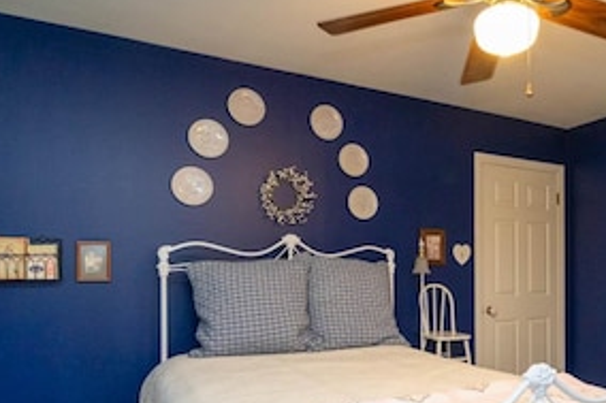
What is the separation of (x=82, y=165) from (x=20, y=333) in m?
0.88

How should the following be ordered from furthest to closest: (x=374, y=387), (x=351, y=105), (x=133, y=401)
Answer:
(x=351, y=105) → (x=133, y=401) → (x=374, y=387)

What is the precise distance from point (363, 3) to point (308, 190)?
1231mm

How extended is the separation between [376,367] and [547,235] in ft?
8.21

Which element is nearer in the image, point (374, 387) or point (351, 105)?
point (374, 387)

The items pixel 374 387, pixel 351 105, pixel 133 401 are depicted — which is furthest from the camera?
pixel 351 105

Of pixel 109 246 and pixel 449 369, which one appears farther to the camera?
pixel 109 246

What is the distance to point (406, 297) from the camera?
360 centimetres

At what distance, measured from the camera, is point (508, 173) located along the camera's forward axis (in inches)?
160

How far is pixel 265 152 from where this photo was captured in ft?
11.1

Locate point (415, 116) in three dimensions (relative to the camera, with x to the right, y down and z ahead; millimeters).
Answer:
(818, -587, 3809)

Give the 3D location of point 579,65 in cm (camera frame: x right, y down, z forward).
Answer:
(164, -81, 304)

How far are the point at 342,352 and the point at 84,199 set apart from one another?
153 cm

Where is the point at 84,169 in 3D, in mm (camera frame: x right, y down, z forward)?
(-1061, -134, 3067)

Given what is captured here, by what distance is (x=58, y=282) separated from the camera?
2958 millimetres

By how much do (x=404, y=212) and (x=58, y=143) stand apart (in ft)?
6.63

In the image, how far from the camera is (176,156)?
127 inches

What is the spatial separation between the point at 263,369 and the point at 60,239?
130 centimetres

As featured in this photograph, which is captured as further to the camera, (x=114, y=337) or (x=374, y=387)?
(x=114, y=337)

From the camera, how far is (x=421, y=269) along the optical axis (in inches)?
132

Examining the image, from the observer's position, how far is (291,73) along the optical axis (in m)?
3.50

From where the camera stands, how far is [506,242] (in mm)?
3966

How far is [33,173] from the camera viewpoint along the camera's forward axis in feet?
9.79
